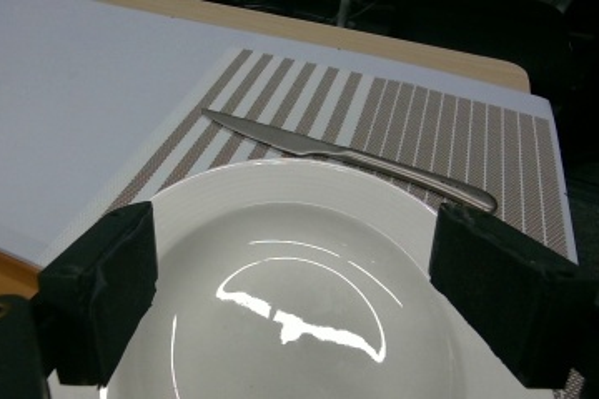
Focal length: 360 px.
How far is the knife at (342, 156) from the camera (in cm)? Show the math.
Actual size ≈ 22.3 cm
Edge pixels: (207, 116), (496, 203)
Apparent size = √((496 − 207)² + (203 − 116)²) = 302 px
Distance from the camera = focal length × actual size / apparent size = 360 × 22.3 / 302 = 26.6 cm
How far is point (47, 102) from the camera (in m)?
0.318
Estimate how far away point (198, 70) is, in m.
0.350
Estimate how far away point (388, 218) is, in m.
0.203
